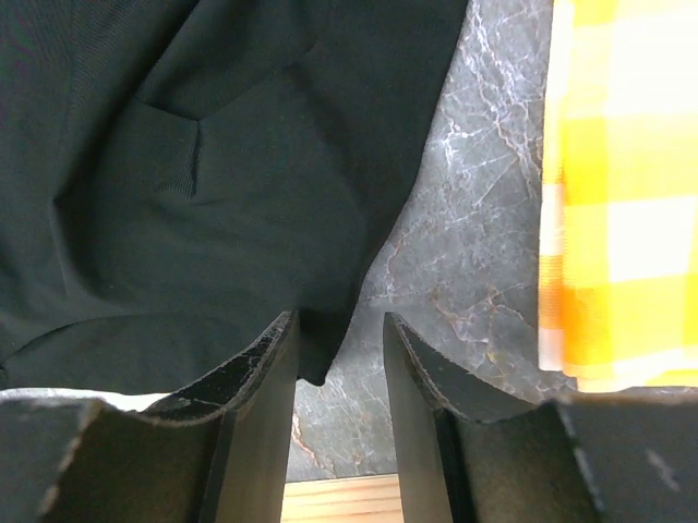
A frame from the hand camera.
> Nearer to camera: the spot at pixel x=653, y=43, or the spot at pixel x=35, y=296?
the spot at pixel x=653, y=43
> How far away from the viewer does the spot at pixel x=465, y=27 sit?
around 12.8 centimetres
> i need the depth for the spot at pixel x=562, y=352
around 14.3 centimetres
> Depth to the spot at pixel x=128, y=157, please.
around 15.5 centimetres
> Please report how much more distance separates the camera from the spot at pixel x=34, y=325 than from the spot at pixel x=190, y=392.
around 10.7 centimetres
> Between the spot at pixel x=465, y=27 and the spot at pixel x=34, y=325, what's the distance?
around 20.9 centimetres
